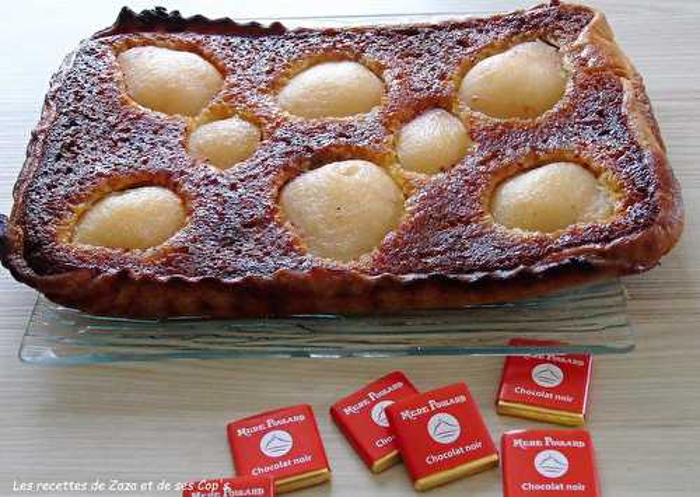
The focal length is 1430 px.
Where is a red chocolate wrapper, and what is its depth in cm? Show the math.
Location: (441, 436)
Opposite edges: (399, 401), (483, 469)
Span in pixels = sqrt((483 - 399)^2 + (469 - 401)^2) = 108 px
Physical span: about 4.5 cm
Distance from the camera = focal length * physical span / span in pixels = 1430 * 4.5 / 108 = 59.6 cm
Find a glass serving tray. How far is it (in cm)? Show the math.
Location: (335, 331)
Opposite edges: (28, 331), (625, 297)
Span in pixels = sqrt((625 - 28)^2 + (331 - 297)^2) = 598 px
Physical span: about 26.2 cm
Distance from the camera = focal length * physical span / span in pixels = 1430 * 26.2 / 598 = 62.7 cm
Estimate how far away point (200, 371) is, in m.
0.636
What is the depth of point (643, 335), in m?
0.645
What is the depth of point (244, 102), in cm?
71.6
